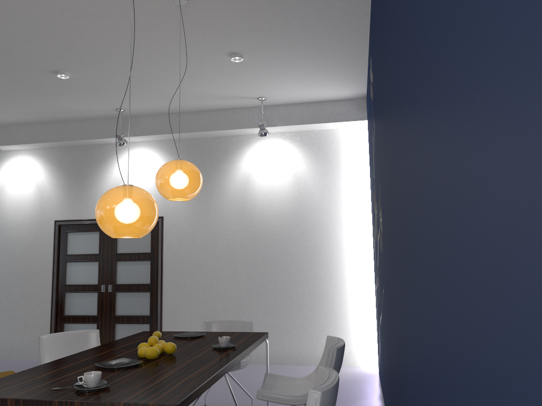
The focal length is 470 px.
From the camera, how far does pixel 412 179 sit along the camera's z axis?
158 cm

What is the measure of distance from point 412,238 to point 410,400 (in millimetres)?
771

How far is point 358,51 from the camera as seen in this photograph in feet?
15.8

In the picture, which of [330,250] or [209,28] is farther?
[330,250]

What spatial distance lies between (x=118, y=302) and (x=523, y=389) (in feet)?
22.6

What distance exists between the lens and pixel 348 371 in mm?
5825

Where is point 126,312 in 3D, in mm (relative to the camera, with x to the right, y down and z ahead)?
(-2101, 1587, 6814)

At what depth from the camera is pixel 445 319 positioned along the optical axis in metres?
1.06

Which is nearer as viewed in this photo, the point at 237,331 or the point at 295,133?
the point at 237,331

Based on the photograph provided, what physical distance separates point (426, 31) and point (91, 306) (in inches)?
267

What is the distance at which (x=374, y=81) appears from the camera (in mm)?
3876

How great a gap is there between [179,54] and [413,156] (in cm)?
382

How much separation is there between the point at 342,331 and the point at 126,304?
10.2 feet

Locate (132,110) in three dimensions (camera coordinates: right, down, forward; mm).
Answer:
(-1929, -1287, 6542)

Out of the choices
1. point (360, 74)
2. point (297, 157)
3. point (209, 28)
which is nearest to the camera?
point (209, 28)

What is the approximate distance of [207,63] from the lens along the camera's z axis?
503 centimetres

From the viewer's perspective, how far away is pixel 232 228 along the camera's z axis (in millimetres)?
6636

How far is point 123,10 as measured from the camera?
13.0ft

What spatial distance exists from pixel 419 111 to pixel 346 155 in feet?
17.0

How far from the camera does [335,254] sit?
6.33 m

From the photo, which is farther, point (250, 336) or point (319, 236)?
point (319, 236)

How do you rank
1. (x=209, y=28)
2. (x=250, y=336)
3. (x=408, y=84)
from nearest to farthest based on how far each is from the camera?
(x=408, y=84) → (x=250, y=336) → (x=209, y=28)

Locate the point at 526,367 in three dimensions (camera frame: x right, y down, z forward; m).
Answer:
(0.30, 0.19, 0.55)
